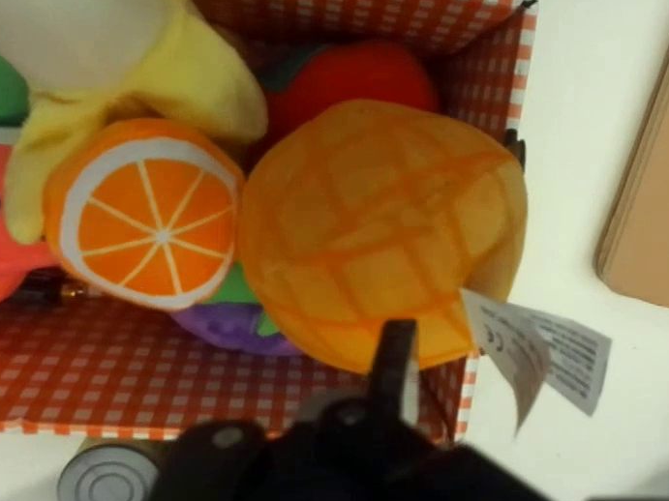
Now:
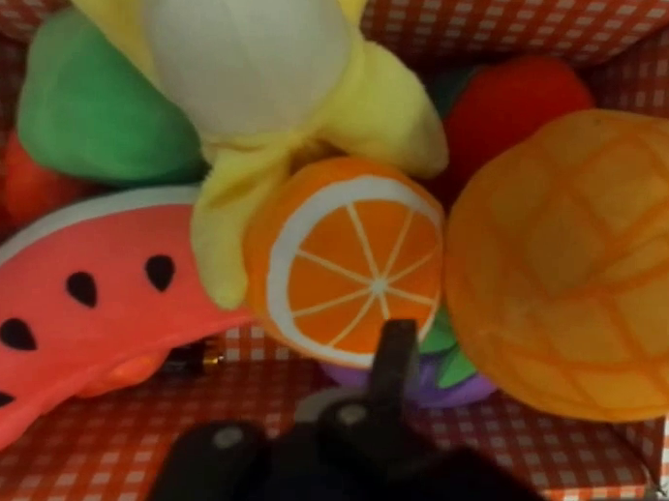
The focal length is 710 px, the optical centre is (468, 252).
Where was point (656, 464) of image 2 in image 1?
[453, 422]
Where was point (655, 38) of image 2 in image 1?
[490, 37]
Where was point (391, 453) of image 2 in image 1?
on the gripper
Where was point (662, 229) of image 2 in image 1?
[388, 210]
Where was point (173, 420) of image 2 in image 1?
[19, 343]
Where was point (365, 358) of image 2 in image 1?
[165, 302]
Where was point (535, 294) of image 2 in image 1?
[282, 255]
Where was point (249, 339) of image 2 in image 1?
hidden
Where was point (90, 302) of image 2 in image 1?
out of view
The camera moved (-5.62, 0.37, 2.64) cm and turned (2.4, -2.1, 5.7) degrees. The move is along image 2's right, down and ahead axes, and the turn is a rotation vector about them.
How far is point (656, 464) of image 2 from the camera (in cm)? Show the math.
Match in image 1: (453, 422)
Lens distortion: small
Without the rotation = (453, 422) rotated by (-2.4, 2.1, -5.7) degrees = (498, 453)
Disparity in x = 498 - 656 = -158 px
Pixels from centre = 498 - 468 = 30 px
Depth = (focal length × move right - pixels from centre × move ahead) / disparity = (710 × (-5.62) - 30 × 2.64) / (-158) = (-3990.2 - 79.2) / (-158) = -4069.4 / (-158) = 25.8 cm
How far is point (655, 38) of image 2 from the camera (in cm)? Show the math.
Match in image 1: (490, 37)
Lens distortion: small
Without the rotation = (490, 37) rotated by (-2.4, 2.1, -5.7) degrees = (496, 66)
Disparity in x = 496 - 655 = -159 px
Pixels from centre = 496 - 468 = 28 px
Depth = (focal length × move right - pixels from centre × move ahead) / disparity = (710 × (-5.62) - 28 × 2.64) / (-159) = (-3990.2 - 73.92) / (-159) = -4064.12 / (-159) = 25.6 cm
